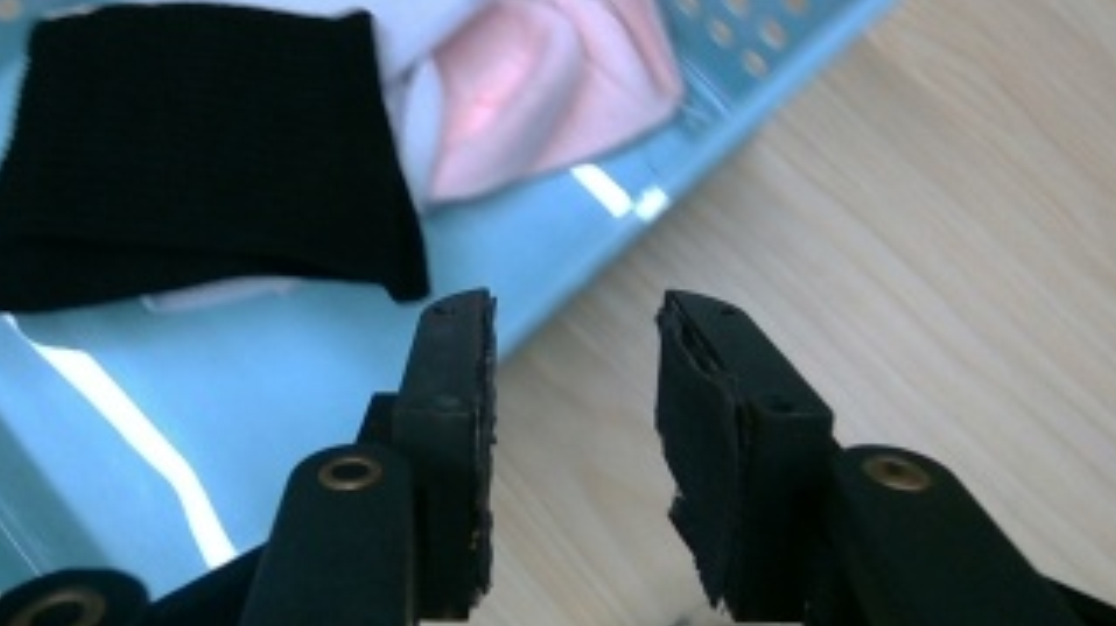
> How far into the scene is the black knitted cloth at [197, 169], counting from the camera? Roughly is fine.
212 millimetres
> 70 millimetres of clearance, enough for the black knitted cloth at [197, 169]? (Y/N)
N
